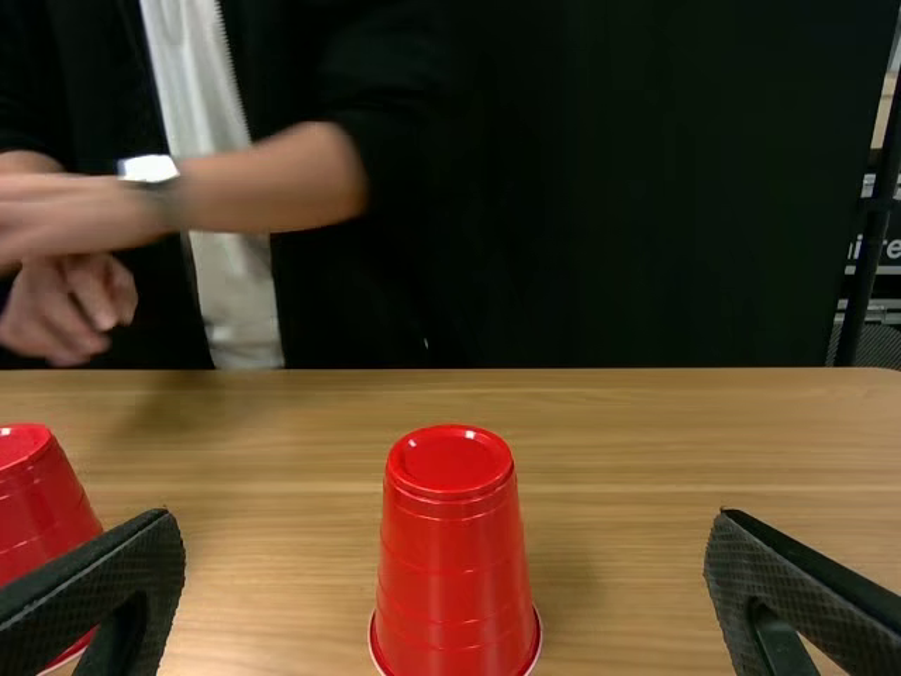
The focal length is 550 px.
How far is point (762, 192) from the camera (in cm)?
78.3
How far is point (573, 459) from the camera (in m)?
0.462
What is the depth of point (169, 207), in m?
0.419
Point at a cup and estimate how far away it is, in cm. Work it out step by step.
Position in the image: (455, 613)
Opposite edges: (380, 550), (524, 550)
Span in pixels = 524 − 380 = 144 px
Actual span ≈ 7.1 cm
Distance from the camera = focal length × actual span ÷ span in pixels = 550 × 7.1 ÷ 144 = 27.1 cm
